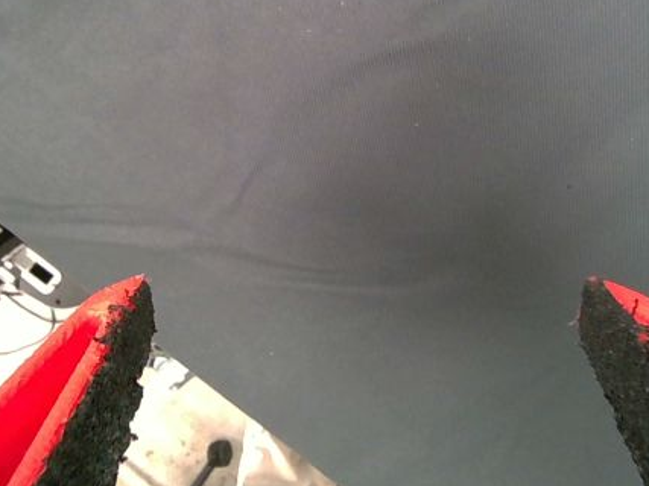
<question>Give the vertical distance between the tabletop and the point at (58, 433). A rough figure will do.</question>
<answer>0.16 m</answer>
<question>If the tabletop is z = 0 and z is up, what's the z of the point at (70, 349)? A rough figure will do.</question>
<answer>0.14 m</answer>
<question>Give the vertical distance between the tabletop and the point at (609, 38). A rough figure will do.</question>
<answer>0.00 m</answer>
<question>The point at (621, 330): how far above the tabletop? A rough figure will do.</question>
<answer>0.13 m</answer>
